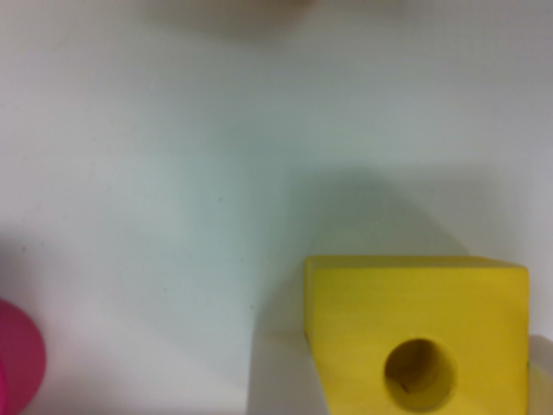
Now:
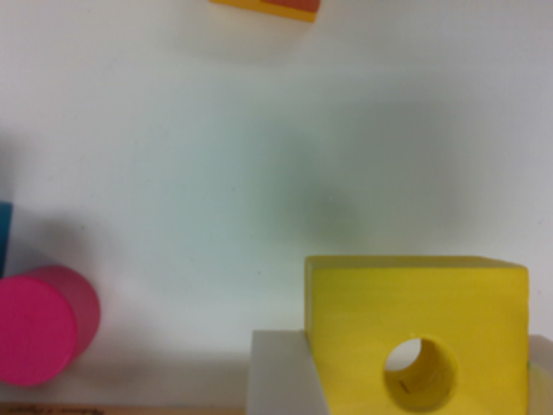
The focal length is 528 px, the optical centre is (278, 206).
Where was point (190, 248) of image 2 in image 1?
[163, 274]
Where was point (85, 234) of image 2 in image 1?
[27, 256]
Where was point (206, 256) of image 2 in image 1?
[183, 285]
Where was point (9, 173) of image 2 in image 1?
out of view
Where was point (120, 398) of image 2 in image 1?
out of view
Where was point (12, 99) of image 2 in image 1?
out of view
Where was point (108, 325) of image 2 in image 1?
[55, 375]
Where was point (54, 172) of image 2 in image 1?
out of view
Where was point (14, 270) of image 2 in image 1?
out of view
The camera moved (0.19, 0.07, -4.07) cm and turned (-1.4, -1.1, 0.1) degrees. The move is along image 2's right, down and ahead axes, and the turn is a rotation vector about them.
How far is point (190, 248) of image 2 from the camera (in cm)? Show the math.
Same point in image 1: (163, 274)
Lens distortion: small
Without the rotation = (163, 274) rotated by (1.4, 1.1, -0.1) degrees = (174, 261)
Disparity in x = 174 - 190 = -16 px
Pixels from centre = 174 - 278 = -104 px
Depth = (focal length · move right - pixels from centre · move ahead) / disparity = (528 · 0.19 - (-104) · (-4.07)) / (-16) = (100.32 - 423.28) / (-16) = -322.96 / (-16) = 20.2 cm
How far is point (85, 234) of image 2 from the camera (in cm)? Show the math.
Same point in image 1: (27, 256)
Lens distortion: small
Without the rotation = (27, 256) rotated by (1.4, 1.1, -0.1) degrees = (40, 243)
Disparity in x = 40 - 85 = -45 px
Pixels from centre = 40 - 278 = -238 px
Depth = (focal length · move right - pixels from centre · move ahead) / disparity = (528 · 0.19 - (-238) · (-4.07)) / (-45) = (100.32 - 968.66) / (-45) = -868.34 / (-45) = 19.3 cm
